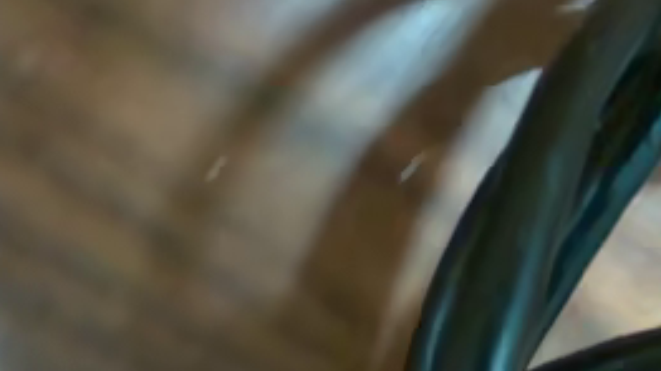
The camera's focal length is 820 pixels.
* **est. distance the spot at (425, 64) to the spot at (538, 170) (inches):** 0.8
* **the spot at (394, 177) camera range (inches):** 3.4
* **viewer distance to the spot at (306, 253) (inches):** 3.4
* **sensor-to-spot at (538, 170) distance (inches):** 2.7
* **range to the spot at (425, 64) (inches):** 3.2
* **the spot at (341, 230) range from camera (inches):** 3.4
